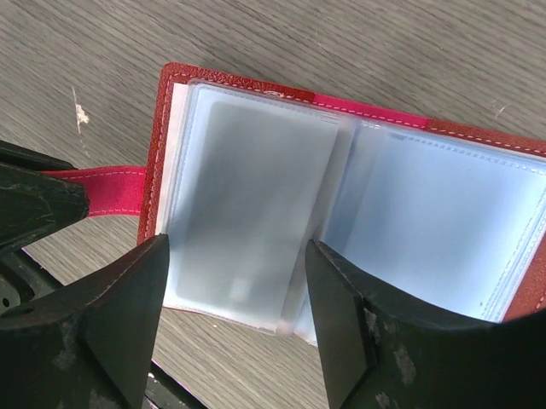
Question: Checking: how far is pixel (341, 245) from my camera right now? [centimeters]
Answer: Roughly 15.0 centimeters from the viewpoint.

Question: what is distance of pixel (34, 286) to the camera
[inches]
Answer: 8.6 inches from the camera.

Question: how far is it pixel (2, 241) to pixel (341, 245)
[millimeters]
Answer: I get 121 millimeters.

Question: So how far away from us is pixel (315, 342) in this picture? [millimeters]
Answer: Roughly 163 millimeters from the viewpoint.

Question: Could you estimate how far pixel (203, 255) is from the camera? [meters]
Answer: Its depth is about 0.150 meters.

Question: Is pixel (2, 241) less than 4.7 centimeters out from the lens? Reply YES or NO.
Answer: NO

